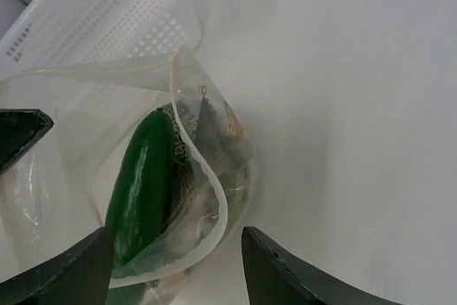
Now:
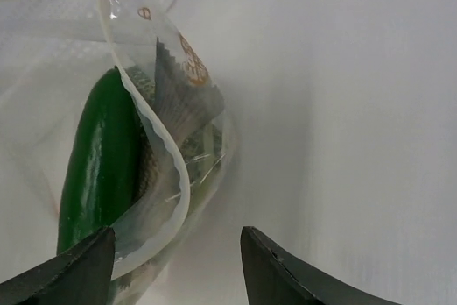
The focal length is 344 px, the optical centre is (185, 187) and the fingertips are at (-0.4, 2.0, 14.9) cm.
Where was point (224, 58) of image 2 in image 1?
[246, 89]
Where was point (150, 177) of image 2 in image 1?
[185, 201]
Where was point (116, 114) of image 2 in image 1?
[156, 148]
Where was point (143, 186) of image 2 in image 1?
[178, 208]
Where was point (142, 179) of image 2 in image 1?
[177, 202]
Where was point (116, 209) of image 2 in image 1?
[150, 224]
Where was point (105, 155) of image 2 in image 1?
[144, 180]
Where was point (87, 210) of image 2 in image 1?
[128, 224]
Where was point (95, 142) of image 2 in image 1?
[137, 169]
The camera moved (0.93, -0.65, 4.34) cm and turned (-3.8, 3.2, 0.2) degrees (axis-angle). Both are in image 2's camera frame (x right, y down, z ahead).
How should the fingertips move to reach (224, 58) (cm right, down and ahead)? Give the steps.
Same point in image 1: (246, 89)
Lens distortion: small
Without the rotation = (246, 89) rotated by (3.8, -3.2, -0.2) degrees = (227, 65)
Parallax in y = 65 - 58 = 7 px, too small to triangulate
Estimated depth ≈ 35.3 cm
Right of the camera = (x - centre x) * depth / focal length = (224 - 185) * 35.3 / 344 = 4.0 cm
Down from the camera = (y - centre y) * depth / focal length = (58 - 187) * 35.3 / 344 = -13.2 cm
From the fingertips = (right, down, depth) - fingertips = (4.0, -13.2, 35.3) - (-0.4, 2.0, 14.9) = (4.4, -15.2, 20.4) cm
Is that point where the fingertips would close? no
